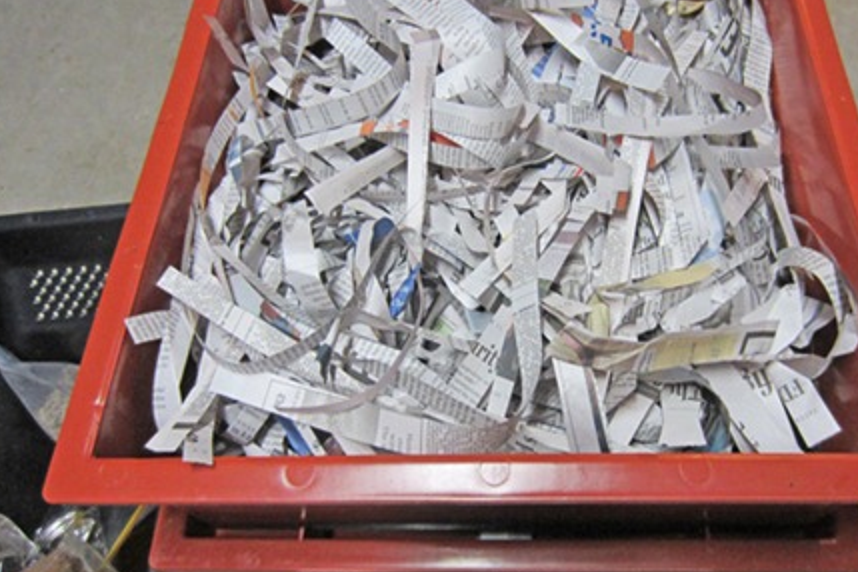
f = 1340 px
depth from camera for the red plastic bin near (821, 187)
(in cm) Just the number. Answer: 72.8
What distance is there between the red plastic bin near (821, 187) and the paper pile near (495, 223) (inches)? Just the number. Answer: 7.1
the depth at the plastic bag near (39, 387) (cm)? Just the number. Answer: 86.0
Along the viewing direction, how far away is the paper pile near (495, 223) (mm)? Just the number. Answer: 750
